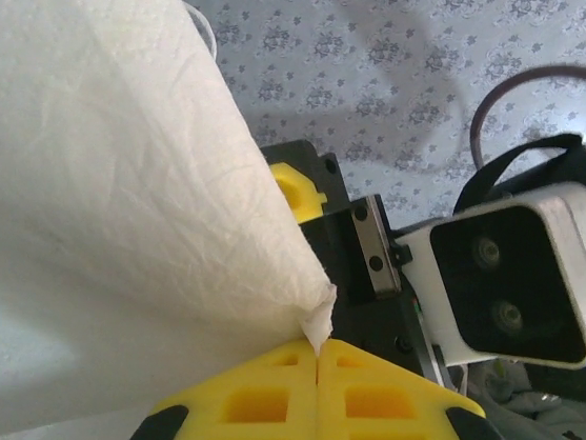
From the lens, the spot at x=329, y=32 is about 0.63 metres away.
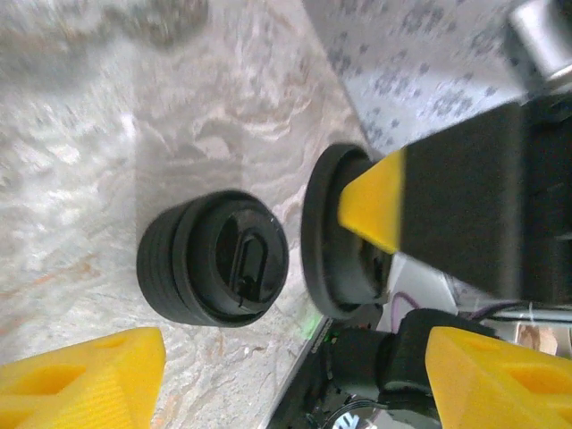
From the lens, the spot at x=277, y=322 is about 0.32 metres away.
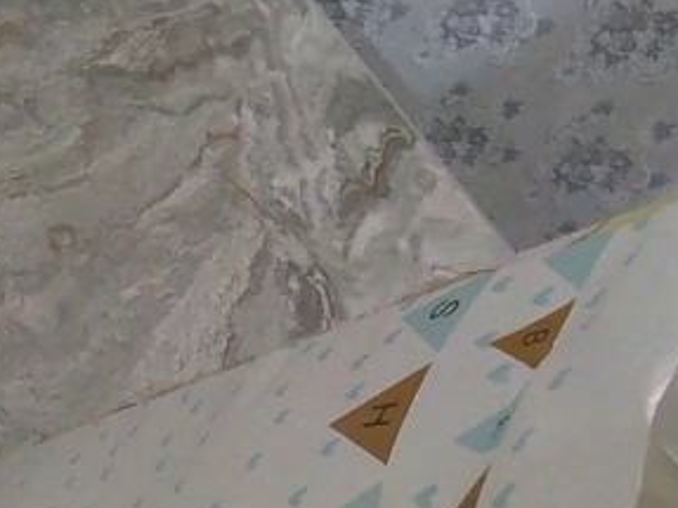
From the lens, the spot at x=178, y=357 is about 0.38 metres away.
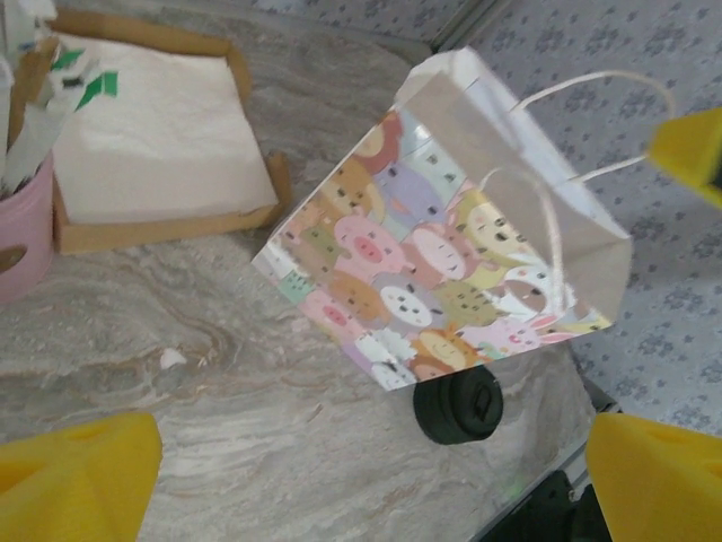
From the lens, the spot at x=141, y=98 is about 0.43 metres away.
